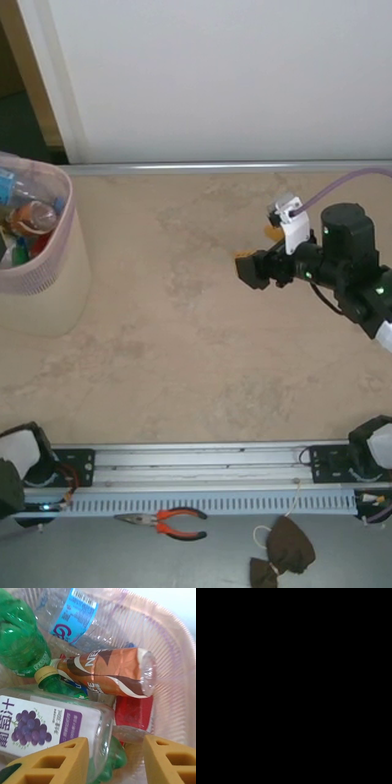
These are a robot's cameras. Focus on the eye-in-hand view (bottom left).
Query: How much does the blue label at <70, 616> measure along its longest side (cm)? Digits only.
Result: 7
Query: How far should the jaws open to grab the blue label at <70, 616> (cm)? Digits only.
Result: 4
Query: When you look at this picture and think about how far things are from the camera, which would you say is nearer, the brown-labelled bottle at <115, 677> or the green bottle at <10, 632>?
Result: green bottle
